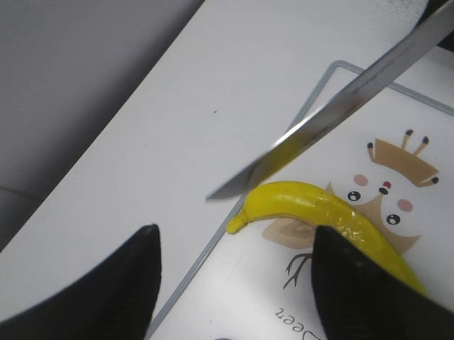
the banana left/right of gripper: right
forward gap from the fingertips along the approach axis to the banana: 180 mm
